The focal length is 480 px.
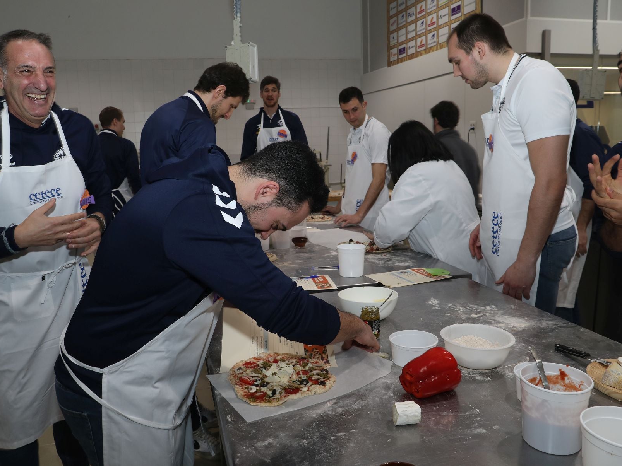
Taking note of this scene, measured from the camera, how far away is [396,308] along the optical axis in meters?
1.80

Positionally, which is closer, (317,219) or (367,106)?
(317,219)

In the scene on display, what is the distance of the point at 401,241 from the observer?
2742mm

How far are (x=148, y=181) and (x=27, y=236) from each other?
61 centimetres

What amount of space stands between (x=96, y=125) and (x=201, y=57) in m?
1.79

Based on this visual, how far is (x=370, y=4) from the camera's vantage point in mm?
7059

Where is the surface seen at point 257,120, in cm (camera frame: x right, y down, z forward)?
(-55, -115, 493)

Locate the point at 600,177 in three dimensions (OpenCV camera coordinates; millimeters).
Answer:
(1057, -203, 1789)

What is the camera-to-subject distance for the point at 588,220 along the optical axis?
2.91 meters

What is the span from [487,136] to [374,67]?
5.26 meters

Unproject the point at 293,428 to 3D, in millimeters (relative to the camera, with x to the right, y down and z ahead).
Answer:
(-39, 436, 1076)

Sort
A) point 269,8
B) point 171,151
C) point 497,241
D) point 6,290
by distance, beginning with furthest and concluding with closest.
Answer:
point 269,8 → point 171,151 → point 497,241 → point 6,290

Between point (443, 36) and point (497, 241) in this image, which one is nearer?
point (497, 241)

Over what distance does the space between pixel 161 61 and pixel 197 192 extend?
6.56 m

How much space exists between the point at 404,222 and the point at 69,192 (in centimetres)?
162

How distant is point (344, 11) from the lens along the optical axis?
734 cm

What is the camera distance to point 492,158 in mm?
2210

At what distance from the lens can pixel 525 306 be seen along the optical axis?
1757 mm

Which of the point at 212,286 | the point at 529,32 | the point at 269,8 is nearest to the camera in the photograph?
the point at 212,286

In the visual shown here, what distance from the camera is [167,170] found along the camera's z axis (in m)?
1.19

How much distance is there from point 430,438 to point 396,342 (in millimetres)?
364

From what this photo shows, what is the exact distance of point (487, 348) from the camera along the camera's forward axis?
1.27 meters
